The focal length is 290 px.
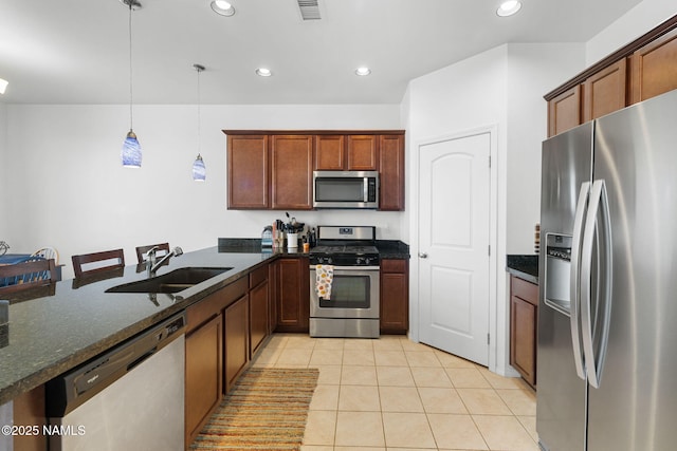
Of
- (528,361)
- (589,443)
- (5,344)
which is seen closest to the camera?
(5,344)

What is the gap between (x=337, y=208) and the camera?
3.43m

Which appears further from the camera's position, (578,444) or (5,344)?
(578,444)

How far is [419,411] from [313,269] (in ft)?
5.36

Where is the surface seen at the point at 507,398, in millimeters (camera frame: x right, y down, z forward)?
(1224, 1259, 2107)

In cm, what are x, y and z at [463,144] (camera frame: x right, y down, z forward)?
(115, -74, 265)

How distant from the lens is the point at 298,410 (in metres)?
1.96

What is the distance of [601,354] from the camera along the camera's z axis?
3.76ft

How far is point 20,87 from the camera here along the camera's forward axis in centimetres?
336

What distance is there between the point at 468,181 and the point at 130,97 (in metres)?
4.09

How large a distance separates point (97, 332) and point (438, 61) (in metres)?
3.09

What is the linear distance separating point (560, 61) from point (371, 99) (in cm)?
189

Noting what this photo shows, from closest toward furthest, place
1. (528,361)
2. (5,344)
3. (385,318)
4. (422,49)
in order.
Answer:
(5,344) → (528,361) → (422,49) → (385,318)

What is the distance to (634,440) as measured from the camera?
1.05m

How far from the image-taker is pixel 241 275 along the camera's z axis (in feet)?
6.92

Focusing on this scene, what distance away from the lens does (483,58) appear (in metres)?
2.52

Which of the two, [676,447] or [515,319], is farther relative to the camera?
[515,319]

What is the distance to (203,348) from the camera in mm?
1627

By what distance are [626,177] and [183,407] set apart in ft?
7.05

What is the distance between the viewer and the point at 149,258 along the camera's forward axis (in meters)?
2.03

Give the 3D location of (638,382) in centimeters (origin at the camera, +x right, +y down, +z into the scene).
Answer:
(106, 56, 103)

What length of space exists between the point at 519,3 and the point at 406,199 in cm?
191

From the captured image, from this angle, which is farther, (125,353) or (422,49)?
(422,49)
